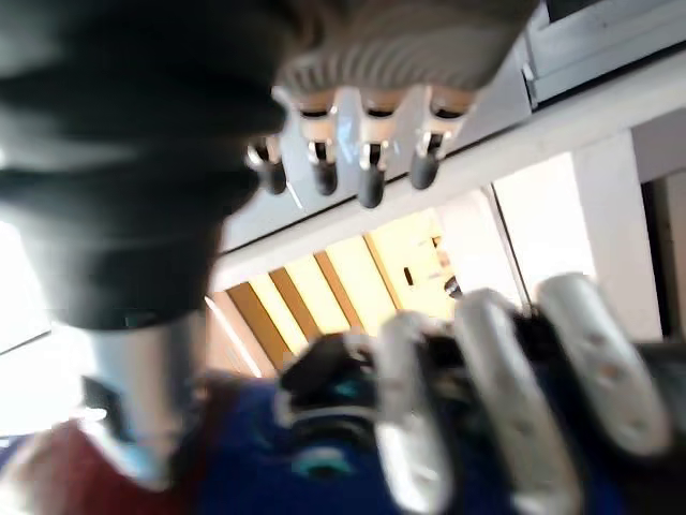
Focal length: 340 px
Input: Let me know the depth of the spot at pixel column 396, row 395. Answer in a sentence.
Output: It's about 9.2cm away.
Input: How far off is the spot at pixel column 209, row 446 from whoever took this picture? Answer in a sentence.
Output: That's 11.2cm.
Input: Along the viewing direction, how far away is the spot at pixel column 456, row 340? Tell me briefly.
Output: Roughly 10.3cm.
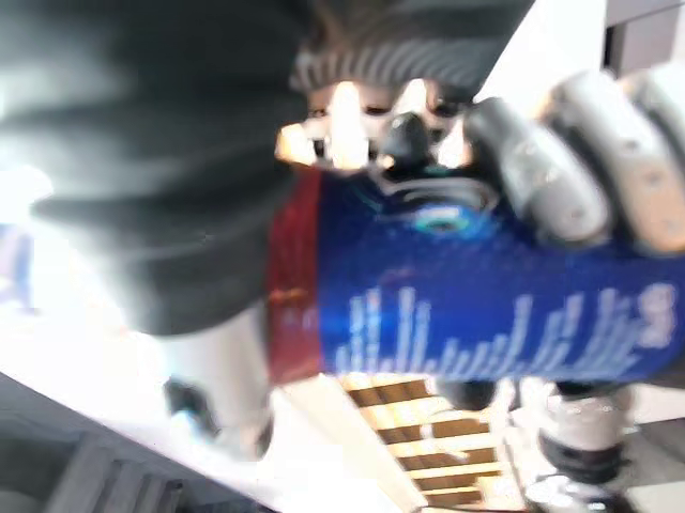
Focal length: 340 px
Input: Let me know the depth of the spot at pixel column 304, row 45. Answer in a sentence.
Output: It's about 7.0cm away.
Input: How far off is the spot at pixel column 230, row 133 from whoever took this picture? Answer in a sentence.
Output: That's 6.1cm.
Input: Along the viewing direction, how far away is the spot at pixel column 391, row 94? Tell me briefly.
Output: Roughly 9.8cm.
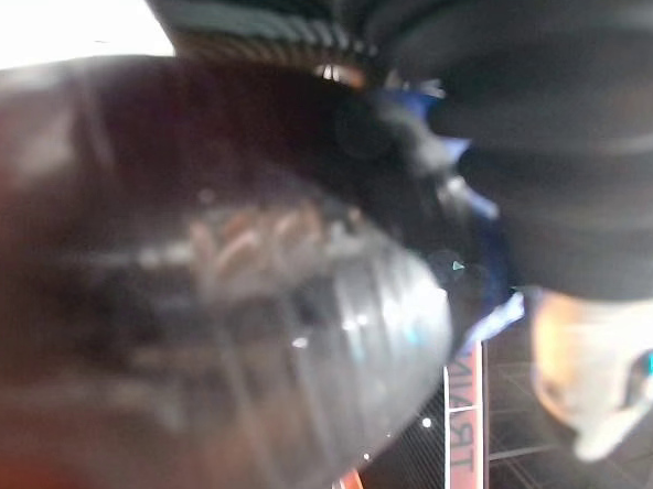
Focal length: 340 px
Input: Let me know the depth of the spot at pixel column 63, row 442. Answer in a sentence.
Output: It's about 10.2cm away.
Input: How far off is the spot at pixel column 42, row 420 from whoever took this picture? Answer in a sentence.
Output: That's 10.1cm.
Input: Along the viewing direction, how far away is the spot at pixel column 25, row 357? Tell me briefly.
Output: Roughly 10.1cm.
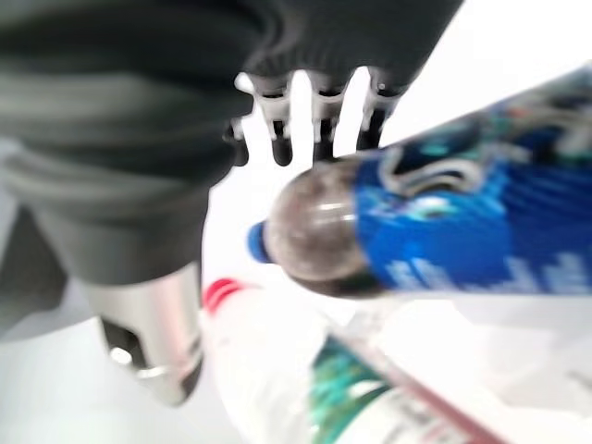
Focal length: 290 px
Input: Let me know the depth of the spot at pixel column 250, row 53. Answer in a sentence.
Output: It's about 5.9cm away.
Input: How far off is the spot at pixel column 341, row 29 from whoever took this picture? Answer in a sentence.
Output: That's 6.9cm.
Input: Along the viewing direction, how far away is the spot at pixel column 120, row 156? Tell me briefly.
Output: Roughly 5.4cm.
